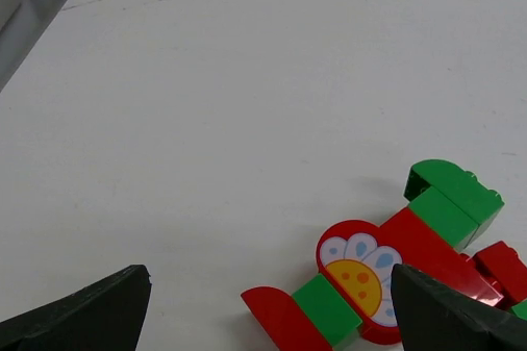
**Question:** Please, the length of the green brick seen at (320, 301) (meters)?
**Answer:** 0.033

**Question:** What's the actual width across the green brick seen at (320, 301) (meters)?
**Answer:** 0.019

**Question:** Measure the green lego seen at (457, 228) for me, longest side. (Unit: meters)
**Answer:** 0.033

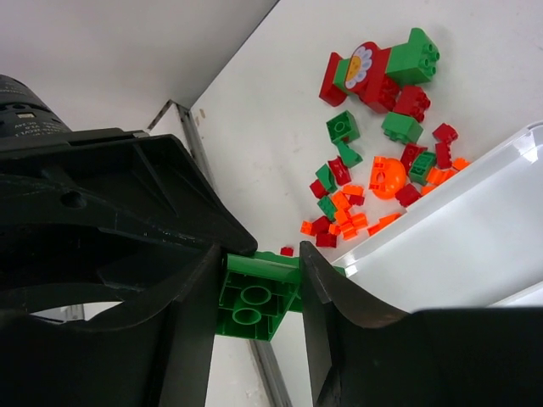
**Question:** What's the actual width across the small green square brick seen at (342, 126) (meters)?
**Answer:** 0.035

